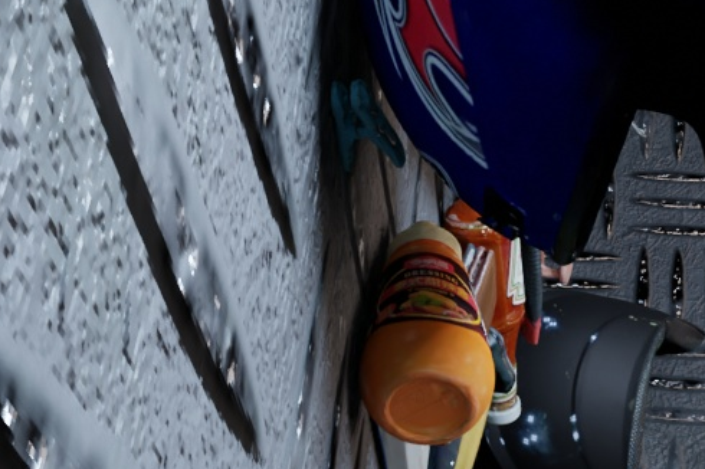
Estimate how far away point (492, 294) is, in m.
1.052
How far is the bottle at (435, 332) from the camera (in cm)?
68.2
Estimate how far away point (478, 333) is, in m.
0.908
